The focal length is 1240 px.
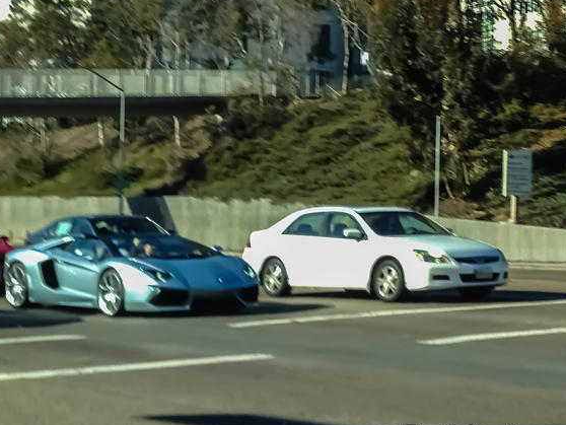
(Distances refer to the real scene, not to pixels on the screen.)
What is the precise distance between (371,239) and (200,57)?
2166 inches

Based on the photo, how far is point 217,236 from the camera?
4756 cm

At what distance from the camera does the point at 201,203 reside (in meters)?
49.0

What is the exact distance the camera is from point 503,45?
56729 millimetres

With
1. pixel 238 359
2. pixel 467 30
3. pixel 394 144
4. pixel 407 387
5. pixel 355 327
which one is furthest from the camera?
pixel 394 144

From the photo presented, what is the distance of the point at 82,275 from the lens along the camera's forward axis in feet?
55.7

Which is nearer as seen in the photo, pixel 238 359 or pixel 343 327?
pixel 238 359

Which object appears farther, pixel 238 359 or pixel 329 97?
pixel 329 97

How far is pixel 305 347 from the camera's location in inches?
506

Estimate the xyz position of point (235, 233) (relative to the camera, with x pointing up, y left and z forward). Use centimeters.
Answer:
(-80, 178, 4688)

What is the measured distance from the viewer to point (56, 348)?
12.9m

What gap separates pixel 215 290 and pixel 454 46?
78.2 feet

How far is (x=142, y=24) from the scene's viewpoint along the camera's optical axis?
205 feet

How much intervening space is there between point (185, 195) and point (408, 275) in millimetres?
37087

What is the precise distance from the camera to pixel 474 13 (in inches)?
1550

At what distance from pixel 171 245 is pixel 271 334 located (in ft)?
10.9

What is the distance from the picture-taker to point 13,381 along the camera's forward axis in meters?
10.4

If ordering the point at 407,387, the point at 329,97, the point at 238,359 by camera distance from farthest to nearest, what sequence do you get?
the point at 329,97 → the point at 238,359 → the point at 407,387

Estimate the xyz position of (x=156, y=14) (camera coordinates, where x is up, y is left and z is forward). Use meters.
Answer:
(9.72, 6.21, 61.06)

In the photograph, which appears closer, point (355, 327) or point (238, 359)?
point (238, 359)

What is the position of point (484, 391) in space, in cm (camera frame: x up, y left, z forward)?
(-140, -158, 976)

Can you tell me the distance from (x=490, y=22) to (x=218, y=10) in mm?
20198

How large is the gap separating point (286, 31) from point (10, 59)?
1763cm
